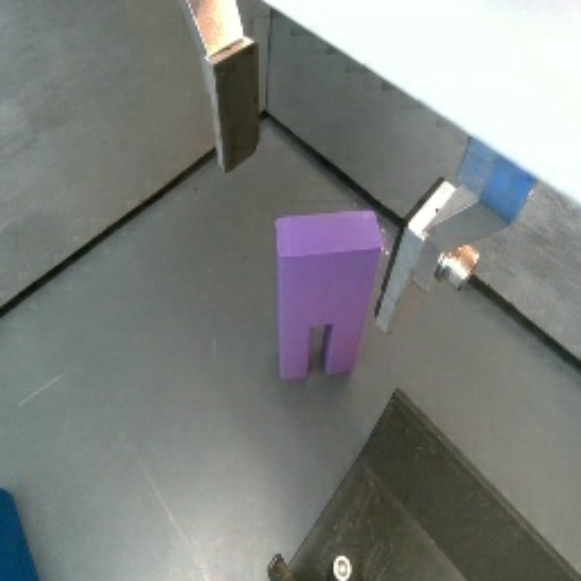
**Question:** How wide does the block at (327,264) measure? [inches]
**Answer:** Best guess: 2.0 inches.

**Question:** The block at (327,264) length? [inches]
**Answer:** Roughly 3.9 inches at its longest.

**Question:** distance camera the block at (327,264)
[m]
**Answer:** It's about 0.179 meters away.

